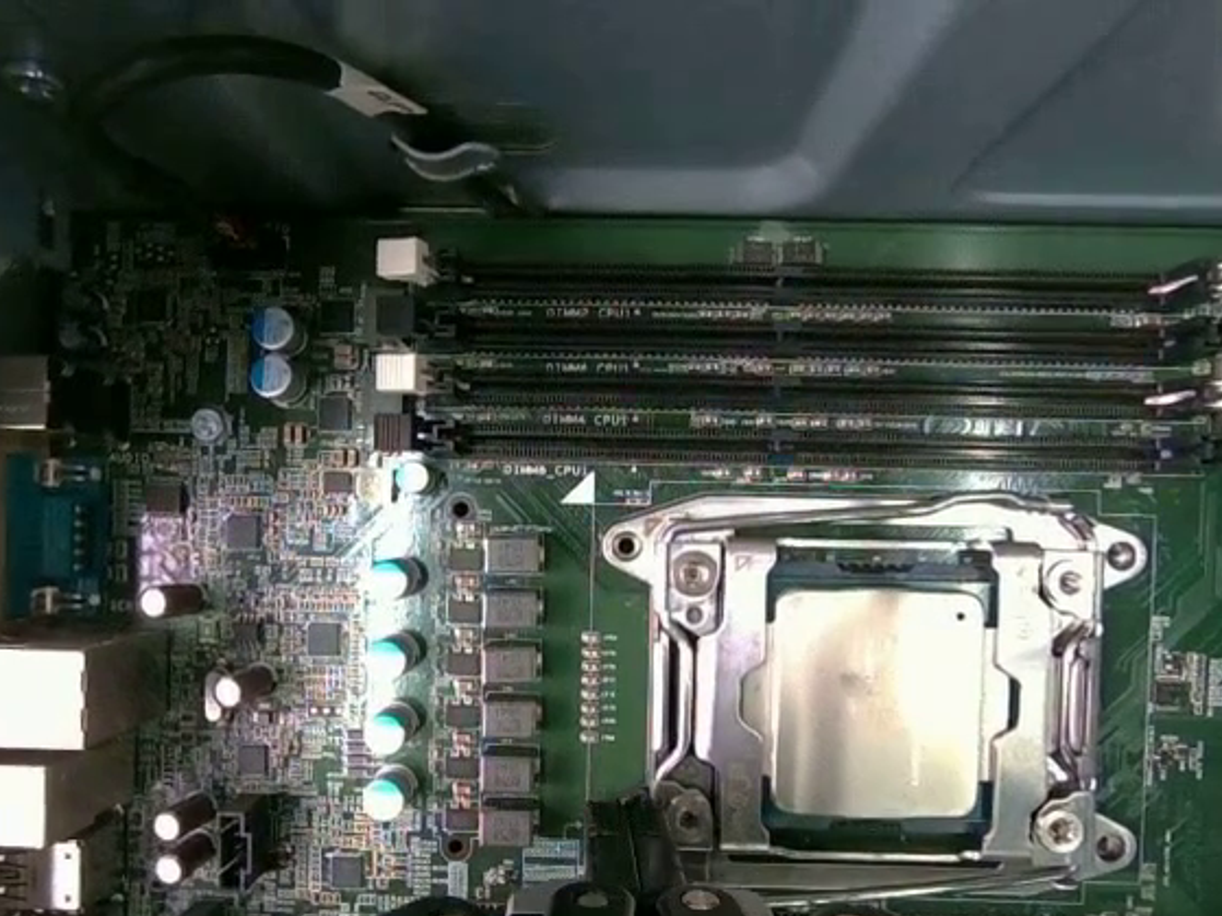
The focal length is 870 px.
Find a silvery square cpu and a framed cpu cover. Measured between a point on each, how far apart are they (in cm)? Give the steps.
Silvery square cpu: pixel (873, 705), depth ≈ 15.8 cm
Framed cpu cover: pixel (737, 683), depth ≈ 16.0 cm
Difference in the image plane ≈ 2.5 cm
Depth difference = 16.0 − 15.8 = 0.2 cm
Total distance = √(difference in the image plane² + depth difference²) = √(2.5² + 0.2²) = 2.5 cm
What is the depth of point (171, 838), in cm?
16.0
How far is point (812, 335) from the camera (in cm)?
16.1
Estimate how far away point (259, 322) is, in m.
0.16
